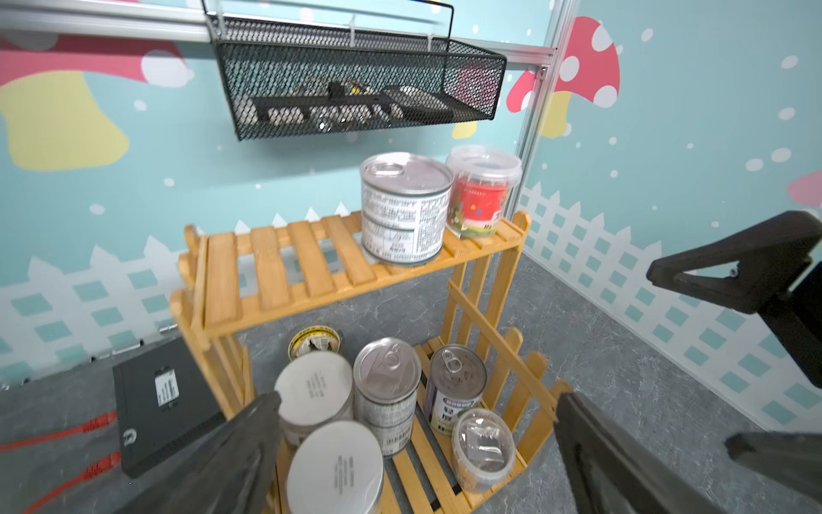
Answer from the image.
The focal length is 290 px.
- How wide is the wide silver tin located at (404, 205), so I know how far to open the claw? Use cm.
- 6.7 centimetres
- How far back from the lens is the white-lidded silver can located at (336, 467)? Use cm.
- 25.7 centimetres
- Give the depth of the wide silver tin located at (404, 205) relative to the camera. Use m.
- 0.203 metres
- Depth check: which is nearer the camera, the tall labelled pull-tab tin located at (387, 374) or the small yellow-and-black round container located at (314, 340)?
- The tall labelled pull-tab tin
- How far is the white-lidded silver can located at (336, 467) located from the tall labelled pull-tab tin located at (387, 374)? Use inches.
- 3.5 inches
